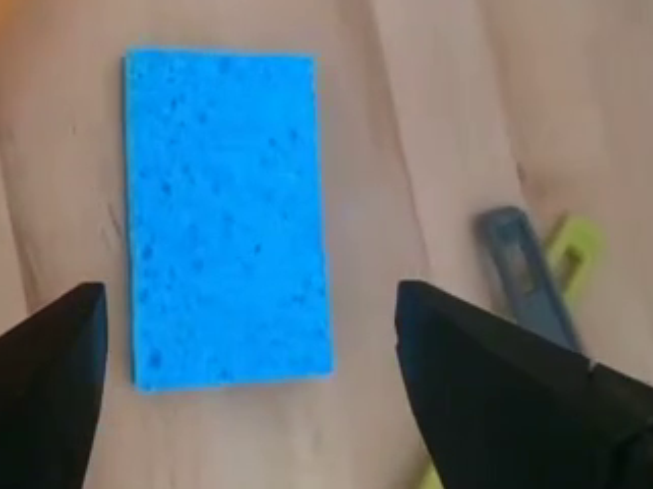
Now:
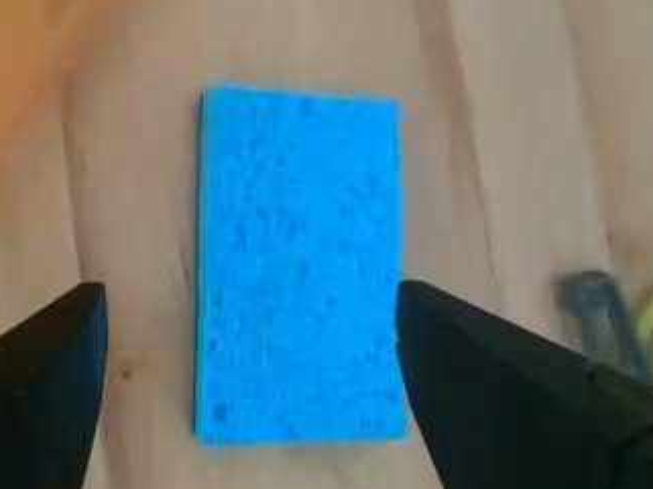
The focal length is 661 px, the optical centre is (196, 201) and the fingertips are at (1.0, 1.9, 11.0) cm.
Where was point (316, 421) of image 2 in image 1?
[248, 362]
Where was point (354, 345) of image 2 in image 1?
[282, 288]
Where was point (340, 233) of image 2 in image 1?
[264, 184]
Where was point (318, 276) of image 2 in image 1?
[244, 226]
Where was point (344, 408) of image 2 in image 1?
[274, 348]
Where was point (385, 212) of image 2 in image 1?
[305, 163]
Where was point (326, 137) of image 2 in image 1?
[245, 93]
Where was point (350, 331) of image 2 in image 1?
[278, 275]
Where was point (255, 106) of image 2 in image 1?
[174, 67]
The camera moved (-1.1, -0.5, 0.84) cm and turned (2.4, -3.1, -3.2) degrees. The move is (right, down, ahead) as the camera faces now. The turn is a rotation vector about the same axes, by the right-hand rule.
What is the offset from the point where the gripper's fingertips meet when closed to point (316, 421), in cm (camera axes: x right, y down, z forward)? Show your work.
In image 1: (248, 362)
Lens distortion: small
Without the rotation = (248, 362) rotated by (-2.4, 3.1, 3.2) degrees = (275, 396)
Parallax in x = 275 - 316 = -41 px
Pixels from centre = 275 - 196 = 79 px
Depth = (focal length * move right - pixels from centre * move ahead) / parallax = (661 * (-1.1) - 79 * 0.84) / (-41) = (-727.1 - 66.36) / (-41) = -793.46 / (-41) = 19.4 cm
Right of the camera = (x - centre x) * depth / focal length = (316 - 196) * 19.4 / 661 = 3.5 cm
Down from the camera = (y - centre y) * depth / focal length = (421 - 201) * 19.4 / 661 = 6.5 cm
Offset = (right, down, depth) - fingertips = (3.5, 6.5, 19.4) - (1.0, 1.9, 11.0) = (2.5, 4.6, 8.4) cm
Between the fingers? no
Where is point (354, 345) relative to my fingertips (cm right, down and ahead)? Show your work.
In image 1: (282, 288)
Lens distortion: small
Without the rotation = (282, 288) rotated by (-2.4, 3.1, 3.2) degrees = (313, 323)
Parallax in x = 313 - 354 = -41 px
Pixels from centre = 313 - 196 = 117 px
Depth = (focal length * move right - pixels from centre * move ahead) / parallax = (661 * (-1.1) - 117 * 0.84) / (-41) = (-727.1 - 98.28) / (-41) = -825.38 / (-41) = 20.1 cm
Right of the camera = (x - centre x) * depth / focal length = (354 - 196) * 20.1 / 661 = 4.8 cm
Down from the camera = (y - centre y) * depth / focal length = (345 - 201) * 20.1 / 661 = 4.4 cm
Offset = (right, down, depth) - fingertips = (4.8, 4.4, 20.1) - (1.0, 1.9, 11.0) = (3.8, 2.5, 9.1) cm
Between the fingers? no
